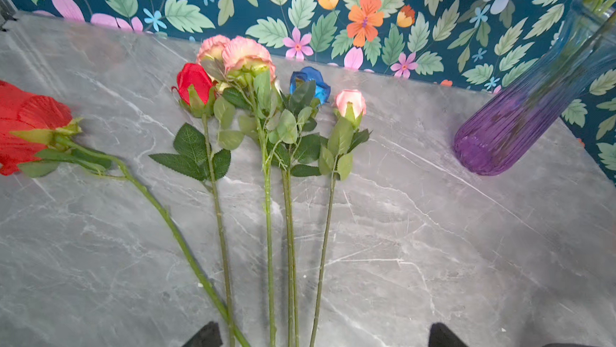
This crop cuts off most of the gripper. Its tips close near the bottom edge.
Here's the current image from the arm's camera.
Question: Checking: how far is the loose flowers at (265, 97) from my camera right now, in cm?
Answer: 32.6

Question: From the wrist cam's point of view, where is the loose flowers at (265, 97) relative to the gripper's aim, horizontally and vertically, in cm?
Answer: left by 8.0 and up by 6.2

